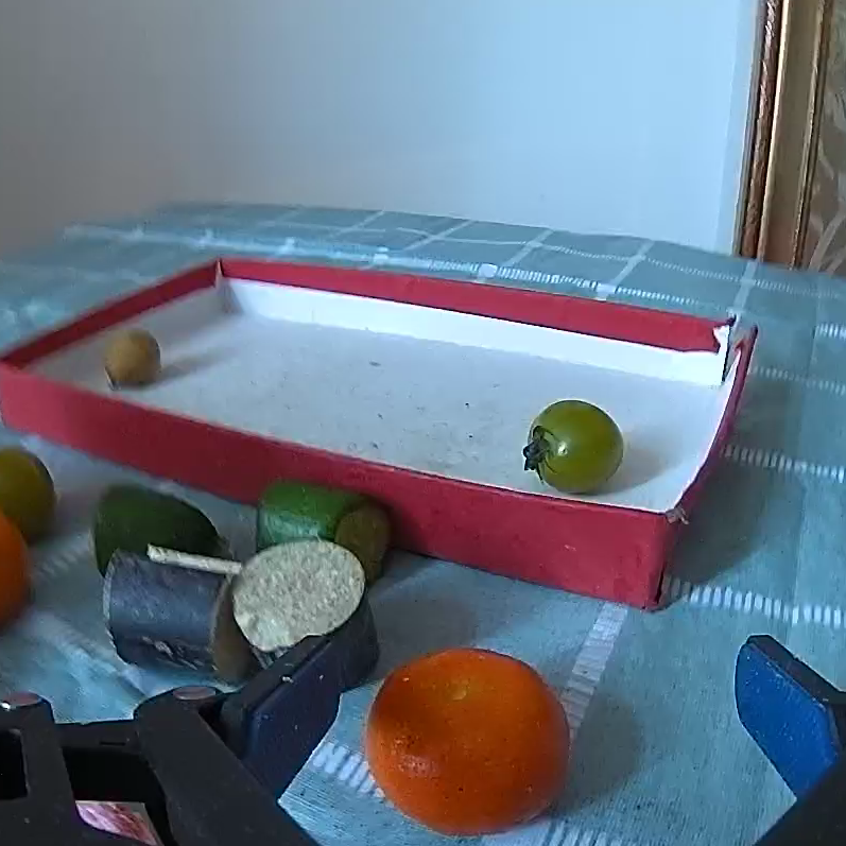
If this photo were flipped upside down, would the green tomato at (573,449) appear above the tangerine at (467,737)? No.
If the brown fruit at (131,354) were slid sideways to the nearer side edge of the photo, which edge would it reach, right or left? Left.
Which edge should a side-to-side scan start from, right or left, if the brown fruit at (131,354) is meant to come ahead of the tangerine at (467,737)? Left.
